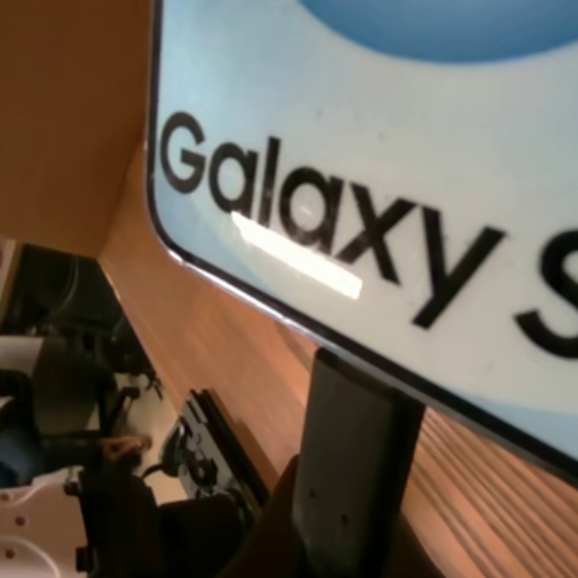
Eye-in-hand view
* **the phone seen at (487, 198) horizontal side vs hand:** Right
